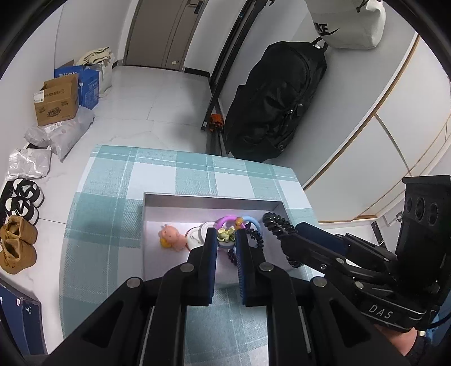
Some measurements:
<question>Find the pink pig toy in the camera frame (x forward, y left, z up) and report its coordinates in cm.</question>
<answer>(18.9, 6.4, -5.0)</answer>
